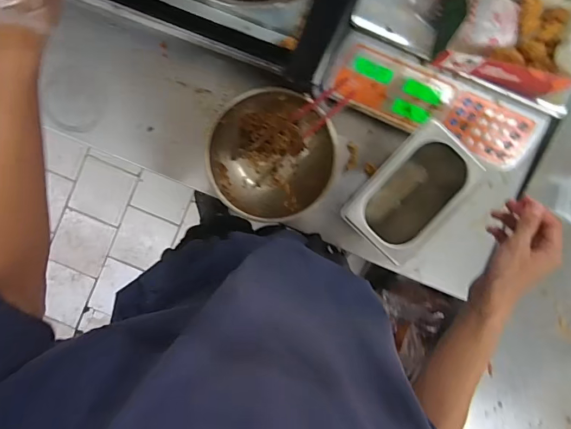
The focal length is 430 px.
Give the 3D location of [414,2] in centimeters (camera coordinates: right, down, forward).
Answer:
(18.1, -29.9, 59.8)

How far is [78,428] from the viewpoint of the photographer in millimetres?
222

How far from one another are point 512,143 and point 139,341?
0.601 metres

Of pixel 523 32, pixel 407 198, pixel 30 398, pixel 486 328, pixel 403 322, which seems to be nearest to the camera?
pixel 30 398

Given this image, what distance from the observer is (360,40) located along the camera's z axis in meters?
0.603

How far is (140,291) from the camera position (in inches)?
21.18

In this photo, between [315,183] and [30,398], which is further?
[315,183]

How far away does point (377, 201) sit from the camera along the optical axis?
69.2 centimetres

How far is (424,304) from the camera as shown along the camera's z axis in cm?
125.3

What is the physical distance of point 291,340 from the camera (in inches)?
14.34

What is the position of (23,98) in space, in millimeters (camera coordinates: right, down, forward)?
(-261, -116, 404)

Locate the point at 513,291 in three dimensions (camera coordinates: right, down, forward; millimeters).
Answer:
(262, 88, 511)

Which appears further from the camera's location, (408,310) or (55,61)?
(408,310)

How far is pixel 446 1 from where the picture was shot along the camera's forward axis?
594 mm

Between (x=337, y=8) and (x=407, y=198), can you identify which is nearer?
(x=337, y=8)

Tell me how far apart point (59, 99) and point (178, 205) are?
36.71 inches

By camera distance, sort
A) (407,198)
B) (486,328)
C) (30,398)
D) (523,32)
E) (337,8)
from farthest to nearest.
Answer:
(407,198), (523,32), (486,328), (337,8), (30,398)

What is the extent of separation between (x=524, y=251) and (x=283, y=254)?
0.914 ft

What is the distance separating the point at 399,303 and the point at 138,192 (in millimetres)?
994

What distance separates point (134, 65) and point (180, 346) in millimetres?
530

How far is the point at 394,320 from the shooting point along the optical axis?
1.265 metres

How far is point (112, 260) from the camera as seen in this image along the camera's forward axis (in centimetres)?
159.9

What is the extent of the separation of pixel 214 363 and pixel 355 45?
494 mm
